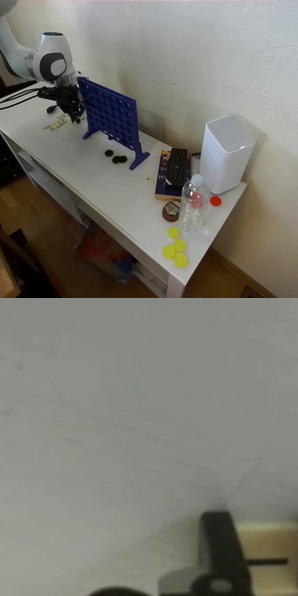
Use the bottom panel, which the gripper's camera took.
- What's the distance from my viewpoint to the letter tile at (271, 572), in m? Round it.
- 0.17 metres.
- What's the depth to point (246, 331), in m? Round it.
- 0.16 metres.
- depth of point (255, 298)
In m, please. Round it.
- 0.15 metres.
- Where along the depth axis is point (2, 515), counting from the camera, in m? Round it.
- 0.17 metres.
